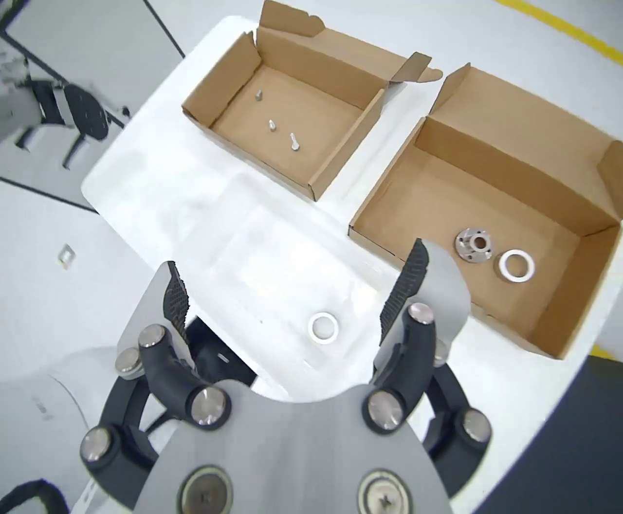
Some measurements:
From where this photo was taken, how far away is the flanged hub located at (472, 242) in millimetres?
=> Approx. 340 mm
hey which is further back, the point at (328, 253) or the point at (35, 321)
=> The point at (35, 321)
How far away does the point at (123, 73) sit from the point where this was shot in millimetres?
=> Approx. 742 mm
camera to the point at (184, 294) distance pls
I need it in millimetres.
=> Approx. 108 mm
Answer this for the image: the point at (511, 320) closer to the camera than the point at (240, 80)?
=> Yes
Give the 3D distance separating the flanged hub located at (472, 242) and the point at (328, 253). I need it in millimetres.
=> Approx. 226 mm
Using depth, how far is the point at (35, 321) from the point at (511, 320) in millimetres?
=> Approx. 2257 mm
